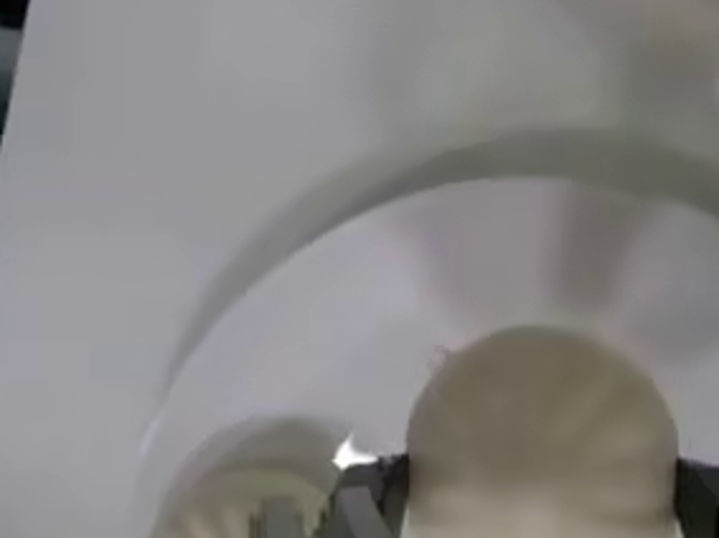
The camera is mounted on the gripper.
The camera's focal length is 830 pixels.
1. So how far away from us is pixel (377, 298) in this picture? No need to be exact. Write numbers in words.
twelve inches
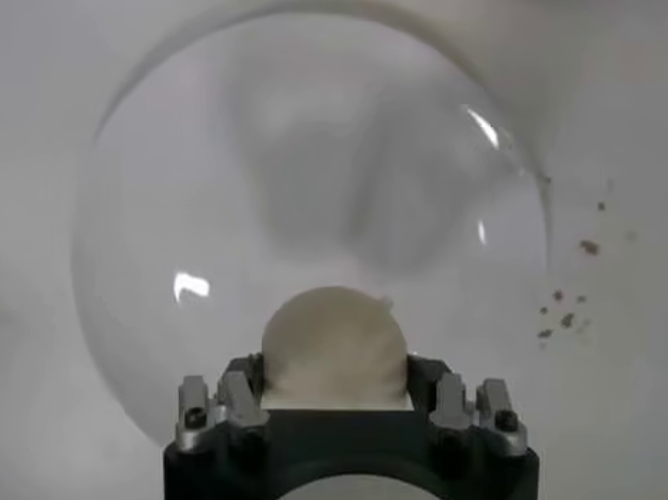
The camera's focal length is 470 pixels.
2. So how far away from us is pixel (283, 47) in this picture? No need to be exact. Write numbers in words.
eleven inches
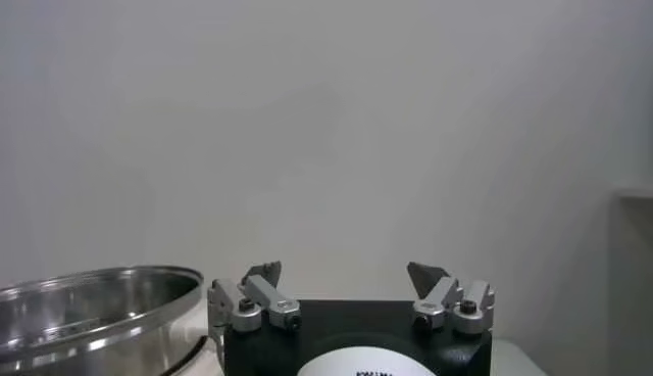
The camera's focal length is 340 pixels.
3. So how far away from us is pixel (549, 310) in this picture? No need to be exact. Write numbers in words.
twenty-seven inches
